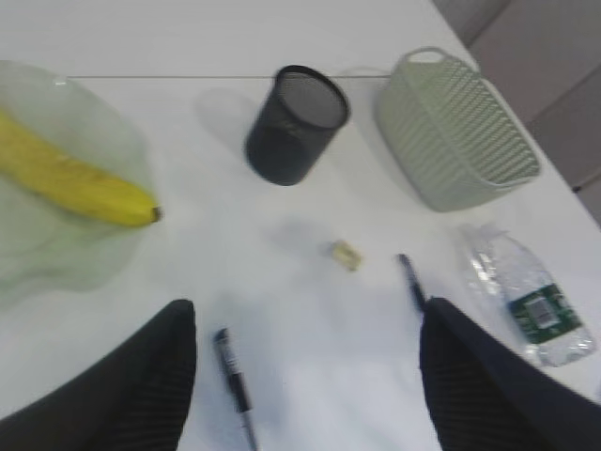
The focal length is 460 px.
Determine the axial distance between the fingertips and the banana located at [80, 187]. roughly 236 millimetres
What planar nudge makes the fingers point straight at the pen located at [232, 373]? 60 millimetres to the left; 191 millimetres down
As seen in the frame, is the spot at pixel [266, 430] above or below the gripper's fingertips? below
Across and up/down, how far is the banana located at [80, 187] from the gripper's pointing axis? 172 millimetres to the left; 39 millimetres down
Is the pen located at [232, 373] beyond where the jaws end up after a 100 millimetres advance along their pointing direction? yep
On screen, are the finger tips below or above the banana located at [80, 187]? below
